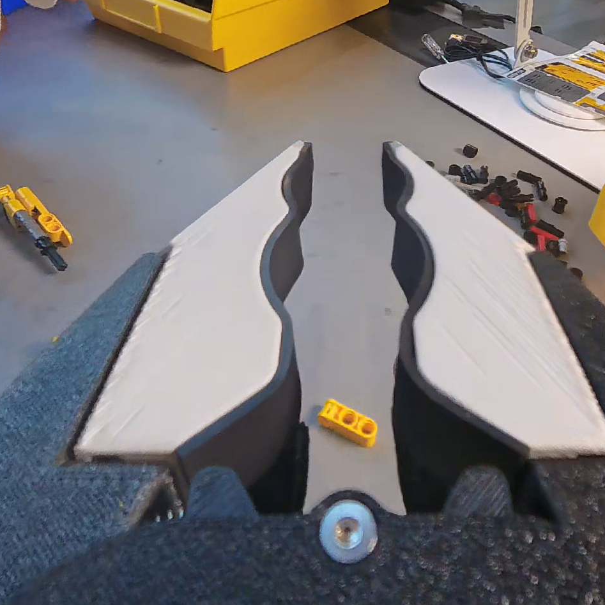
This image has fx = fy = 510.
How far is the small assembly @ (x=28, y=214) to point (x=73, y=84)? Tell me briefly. Straight line: 18.2 centimetres.
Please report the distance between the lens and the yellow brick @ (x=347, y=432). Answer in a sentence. It's about 20.8 centimetres away.
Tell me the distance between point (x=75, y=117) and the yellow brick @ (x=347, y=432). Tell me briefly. About 29.9 centimetres, straight-line.
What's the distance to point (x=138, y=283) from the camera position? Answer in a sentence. It's 9.2 centimetres away.
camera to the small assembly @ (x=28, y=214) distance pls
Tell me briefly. Maybe 27.6 centimetres.
